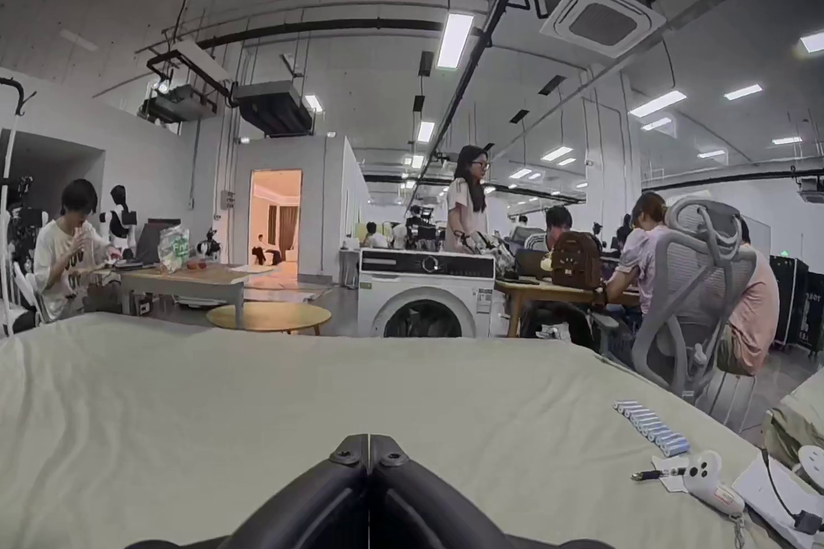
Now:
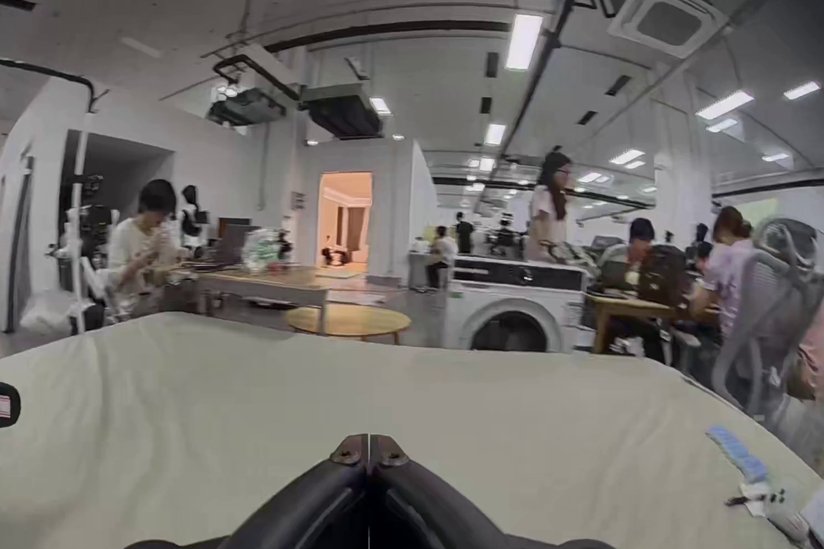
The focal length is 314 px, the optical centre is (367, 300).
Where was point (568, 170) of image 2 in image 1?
[485, 162]
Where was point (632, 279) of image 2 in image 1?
[546, 265]
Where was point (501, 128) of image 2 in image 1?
[431, 126]
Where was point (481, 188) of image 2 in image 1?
[413, 185]
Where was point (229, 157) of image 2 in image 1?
[160, 155]
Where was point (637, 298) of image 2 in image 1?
[552, 283]
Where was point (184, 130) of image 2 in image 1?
[116, 128]
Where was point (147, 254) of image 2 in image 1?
[69, 255]
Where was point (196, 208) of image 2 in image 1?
[124, 208]
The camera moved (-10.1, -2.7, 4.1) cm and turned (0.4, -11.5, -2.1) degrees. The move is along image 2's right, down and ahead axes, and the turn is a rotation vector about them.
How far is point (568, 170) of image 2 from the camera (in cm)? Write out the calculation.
Match in image 1: (485, 162)
Lens distortion: too large to triangulate
Estimated depth ≈ 156.8 cm
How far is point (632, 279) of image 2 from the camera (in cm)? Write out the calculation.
Match in image 1: (546, 265)
Lens distortion: too large to triangulate
Estimated depth ≈ 110.4 cm
